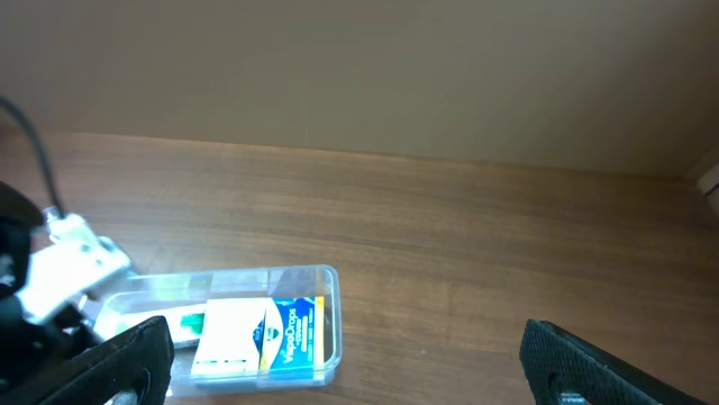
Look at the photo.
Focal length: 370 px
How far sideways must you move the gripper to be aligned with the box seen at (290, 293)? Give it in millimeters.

left: 97 millimeters

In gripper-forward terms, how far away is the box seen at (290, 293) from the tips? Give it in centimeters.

34.9 centimeters

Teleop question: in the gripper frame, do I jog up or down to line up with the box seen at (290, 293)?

down

